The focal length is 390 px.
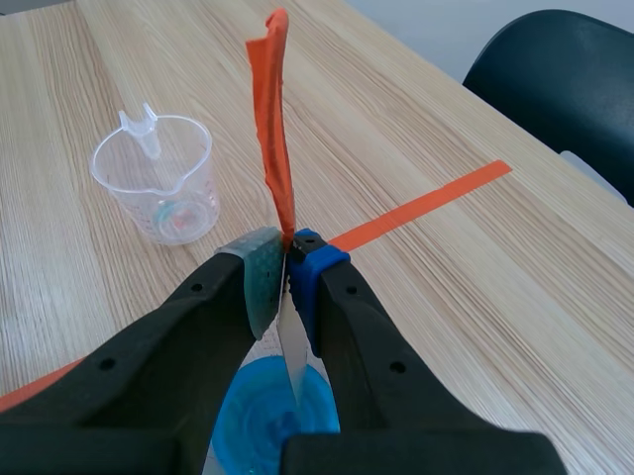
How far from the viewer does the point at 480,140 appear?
44.0 cm

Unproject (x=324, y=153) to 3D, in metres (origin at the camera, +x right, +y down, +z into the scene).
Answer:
(0.001, -0.090, 0.428)

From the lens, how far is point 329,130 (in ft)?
1.483

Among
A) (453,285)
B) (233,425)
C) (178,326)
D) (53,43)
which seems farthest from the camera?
(53,43)

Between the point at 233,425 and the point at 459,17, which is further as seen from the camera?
the point at 459,17

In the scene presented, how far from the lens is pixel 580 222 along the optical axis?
0.370 m

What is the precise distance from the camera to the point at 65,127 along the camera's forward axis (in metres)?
0.458

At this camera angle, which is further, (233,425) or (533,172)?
(533,172)

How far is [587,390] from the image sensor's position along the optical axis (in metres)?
0.279

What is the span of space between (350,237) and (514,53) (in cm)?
36.0

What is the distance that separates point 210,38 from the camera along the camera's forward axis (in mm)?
580

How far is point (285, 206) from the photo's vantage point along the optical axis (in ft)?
0.380

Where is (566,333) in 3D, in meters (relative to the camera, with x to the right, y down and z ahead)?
(0.193, 0.078, 0.304)

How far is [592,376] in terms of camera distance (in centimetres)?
28.5

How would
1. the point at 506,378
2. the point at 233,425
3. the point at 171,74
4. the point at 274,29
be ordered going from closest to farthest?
the point at 274,29
the point at 233,425
the point at 506,378
the point at 171,74

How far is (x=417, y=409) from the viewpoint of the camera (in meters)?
0.058

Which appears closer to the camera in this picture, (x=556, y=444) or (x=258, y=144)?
(x=556, y=444)

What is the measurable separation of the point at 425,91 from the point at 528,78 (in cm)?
13.6

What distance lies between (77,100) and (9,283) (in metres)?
0.269

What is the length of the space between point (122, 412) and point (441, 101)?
50.0 cm

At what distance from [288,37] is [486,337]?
0.501 m

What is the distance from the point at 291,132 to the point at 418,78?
19.5 centimetres

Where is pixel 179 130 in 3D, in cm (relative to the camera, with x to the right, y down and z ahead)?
(-12.6, -9.3, 33.9)
